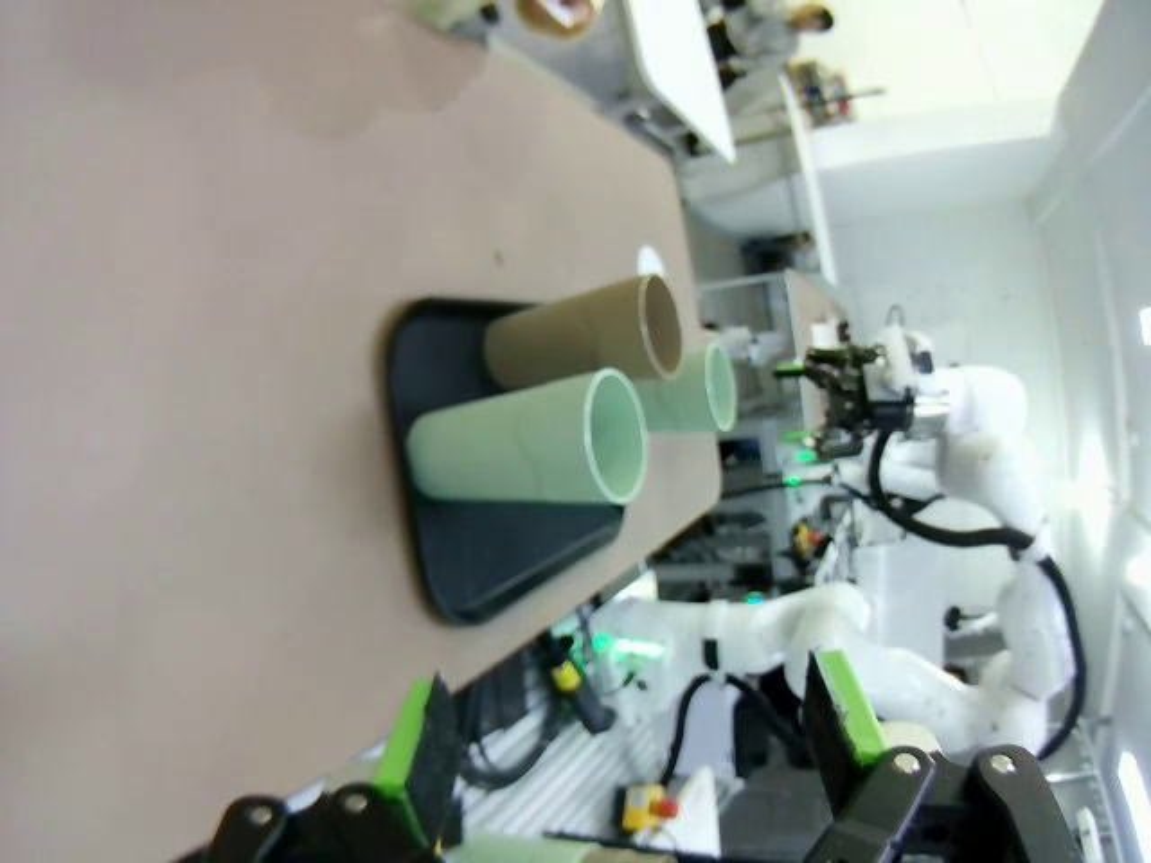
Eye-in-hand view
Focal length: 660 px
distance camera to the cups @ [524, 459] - 0.411 m
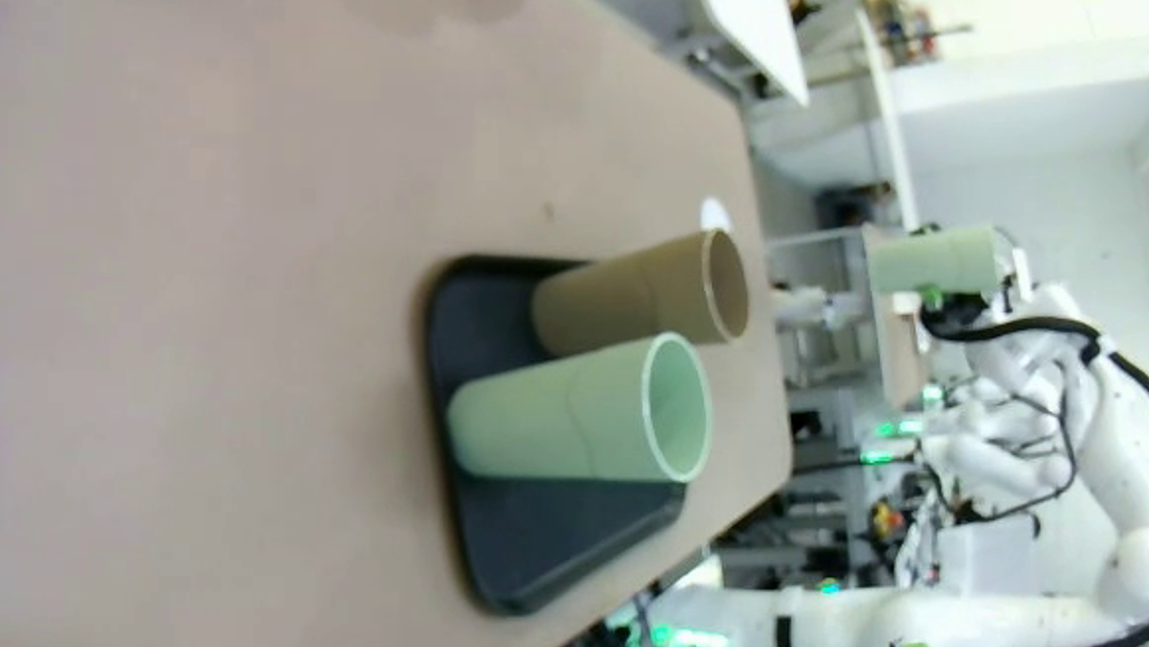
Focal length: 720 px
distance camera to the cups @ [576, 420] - 0.407 m
